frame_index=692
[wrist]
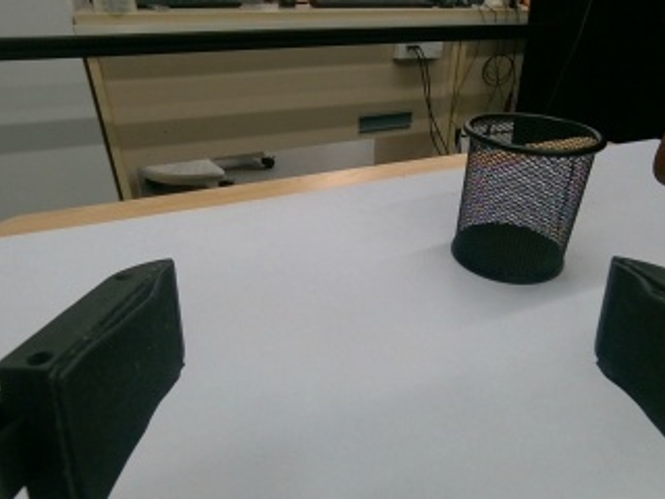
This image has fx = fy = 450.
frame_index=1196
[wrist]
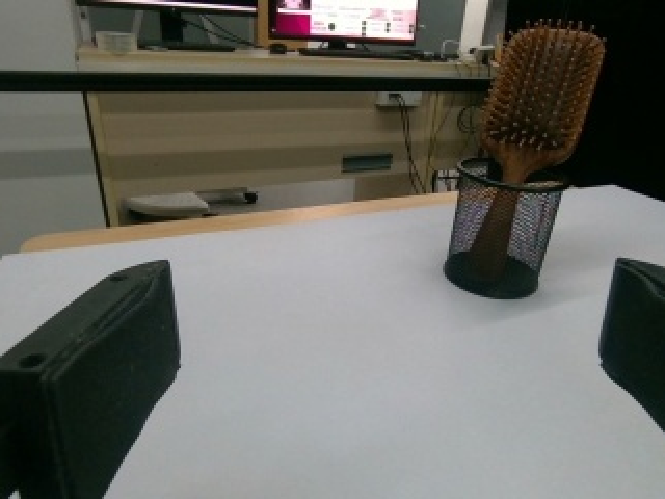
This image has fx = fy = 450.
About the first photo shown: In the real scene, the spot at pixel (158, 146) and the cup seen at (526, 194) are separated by 131 centimeters, point to point.
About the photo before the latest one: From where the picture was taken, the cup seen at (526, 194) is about 28 centimeters away.
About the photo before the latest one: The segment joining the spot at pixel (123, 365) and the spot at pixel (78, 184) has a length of 144 centimeters.
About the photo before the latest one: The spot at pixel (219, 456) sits 20 centimeters from the camera.
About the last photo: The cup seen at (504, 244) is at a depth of 36 centimeters.
